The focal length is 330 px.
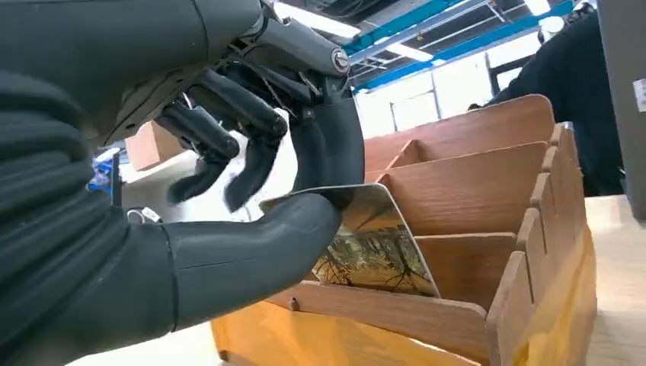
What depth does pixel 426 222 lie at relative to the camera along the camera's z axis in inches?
9.45

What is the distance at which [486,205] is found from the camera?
0.693 ft

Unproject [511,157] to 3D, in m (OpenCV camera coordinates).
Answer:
(0.107, -0.019, 0.194)

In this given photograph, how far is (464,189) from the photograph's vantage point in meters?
0.22

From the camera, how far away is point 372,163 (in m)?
0.32

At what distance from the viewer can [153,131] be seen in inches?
34.80

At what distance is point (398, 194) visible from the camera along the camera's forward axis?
248mm

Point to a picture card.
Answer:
(373, 247)

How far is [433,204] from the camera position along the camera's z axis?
0.23 m

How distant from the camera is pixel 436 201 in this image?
0.23 m

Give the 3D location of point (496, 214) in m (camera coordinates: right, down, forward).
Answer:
(0.106, 0.016, 0.209)
